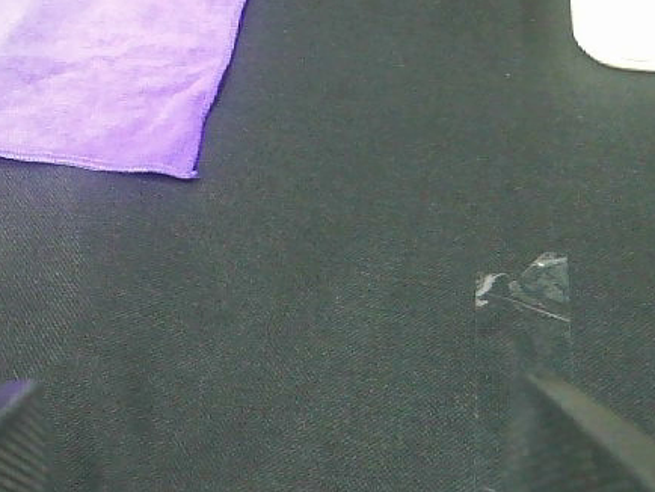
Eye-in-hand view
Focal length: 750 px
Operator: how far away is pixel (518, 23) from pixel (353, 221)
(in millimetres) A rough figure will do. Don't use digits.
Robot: one hundred seventy-eight millimetres
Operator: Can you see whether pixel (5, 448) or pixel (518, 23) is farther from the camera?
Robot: pixel (518, 23)
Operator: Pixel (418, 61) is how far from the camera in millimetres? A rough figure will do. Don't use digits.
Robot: four hundred fifty millimetres
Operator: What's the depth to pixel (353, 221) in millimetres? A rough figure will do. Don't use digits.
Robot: three hundred eighty-seven millimetres
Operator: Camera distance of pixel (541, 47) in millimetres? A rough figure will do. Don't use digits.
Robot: four hundred fifty-five millimetres
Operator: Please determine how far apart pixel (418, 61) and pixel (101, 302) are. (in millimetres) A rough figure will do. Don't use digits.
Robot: two hundred thirty-one millimetres
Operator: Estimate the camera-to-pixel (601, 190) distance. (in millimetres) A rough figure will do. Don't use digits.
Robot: three hundred ninety-six millimetres
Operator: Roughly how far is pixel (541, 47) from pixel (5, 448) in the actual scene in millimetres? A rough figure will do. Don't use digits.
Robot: four hundred nineteen millimetres
